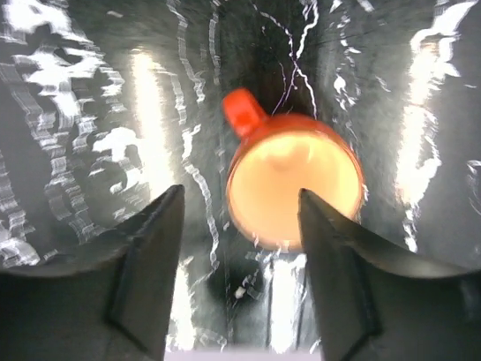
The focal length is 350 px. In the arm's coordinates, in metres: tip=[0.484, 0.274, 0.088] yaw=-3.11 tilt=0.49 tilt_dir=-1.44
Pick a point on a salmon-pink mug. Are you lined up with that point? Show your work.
Salmon-pink mug: pixel (271, 161)
Going straight down, the gripper lands at: (242, 184)
Offset right in the picture ≈ 0.013 m
Offset up in the picture ≈ 0.010 m
Picture right, in the arm's axes = (cos(yaw), sin(yaw)) = (cos(-3.11), sin(-3.11)) = (-1.000, -0.032)
Picture up, in the arm's axes = (-sin(yaw), cos(yaw)) = (0.032, -1.000)
Move = offset right * picture right + offset up * picture up = 0.013 * (-1.000, -0.032) + 0.010 * (0.032, -1.000) = (-0.013, -0.010) m
Target = tip + move = (0.484, 0.274) + (-0.013, -0.010) = (0.471, 0.264) m
Length of the move = sqrt((-0.013)^2 + (-0.010)^2) = 0.016 m
Lined up (within 0.02 m)? 0.016 < 0.02, so yes
